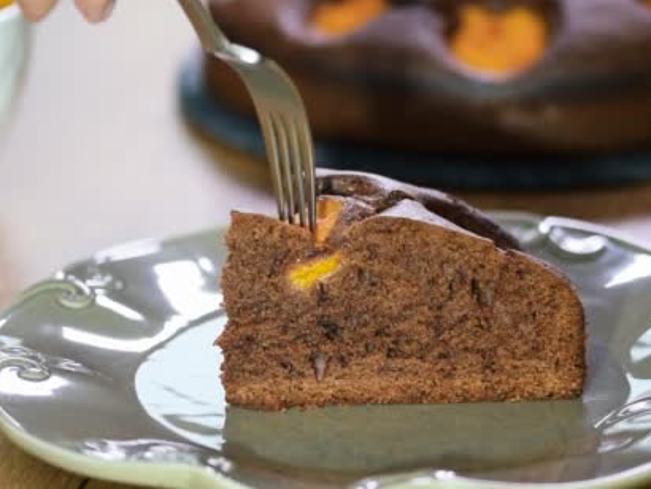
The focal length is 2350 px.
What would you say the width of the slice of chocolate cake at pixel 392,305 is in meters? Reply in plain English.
0.065 m or so.

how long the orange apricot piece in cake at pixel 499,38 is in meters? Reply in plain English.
Somewhere around 0.037 m.

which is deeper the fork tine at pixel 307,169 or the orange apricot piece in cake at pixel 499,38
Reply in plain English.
I'd go with the orange apricot piece in cake.

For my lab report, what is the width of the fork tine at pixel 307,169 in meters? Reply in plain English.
roughly 0.003 m

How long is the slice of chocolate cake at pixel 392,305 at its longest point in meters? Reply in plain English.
It's about 0.108 m long.

